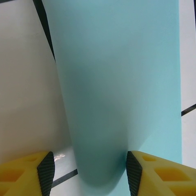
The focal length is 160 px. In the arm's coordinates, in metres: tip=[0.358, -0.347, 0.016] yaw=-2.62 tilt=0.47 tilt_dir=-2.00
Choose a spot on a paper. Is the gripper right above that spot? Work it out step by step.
Paper: at (121, 73)
Where the gripper would land: (87, 154)
Error right in the picture ≈ 0.022 m
Error up in the picture ≈ 0.048 m
Picture right, in the arm's axes = (cos(yaw), sin(yaw)) = (cos(-2.62), sin(-2.62)) = (-0.867, -0.498)
Picture up, in the arm's axes = (-sin(yaw), cos(yaw)) = (0.498, -0.867)
Move = error right × picture right + error up × picture up = 0.022 × (-0.867, -0.498) + 0.048 × (0.498, -0.867) = (0.005, -0.053) m
Target = tip + move = (0.358, -0.347) + (0.005, -0.053) = (0.363, -0.400) m
Distance to move = √(0.005² + (-0.053)²) = 0.053 m
Lined up (within 0.02 m)? 0.053 ≥ 0.02, so no
